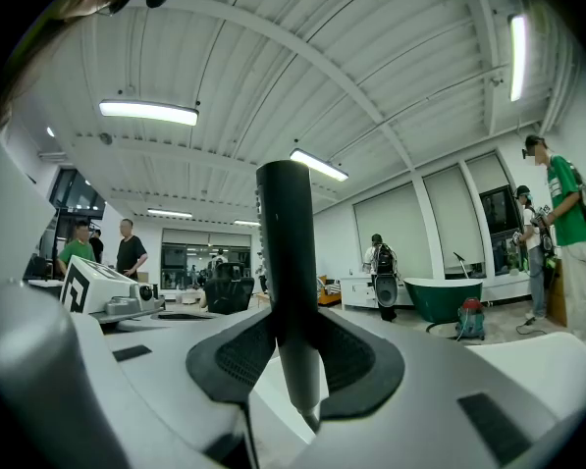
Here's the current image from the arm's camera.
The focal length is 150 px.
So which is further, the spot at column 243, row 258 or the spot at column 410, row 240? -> The spot at column 243, row 258
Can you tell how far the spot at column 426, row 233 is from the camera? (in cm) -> Approximately 222 centimetres
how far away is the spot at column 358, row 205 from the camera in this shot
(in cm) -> Approximately 365 centimetres
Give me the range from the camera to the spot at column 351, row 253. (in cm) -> Approximately 360 centimetres
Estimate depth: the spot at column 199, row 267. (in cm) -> Approximately 487 centimetres
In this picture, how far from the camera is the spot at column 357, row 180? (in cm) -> Approximately 321 centimetres
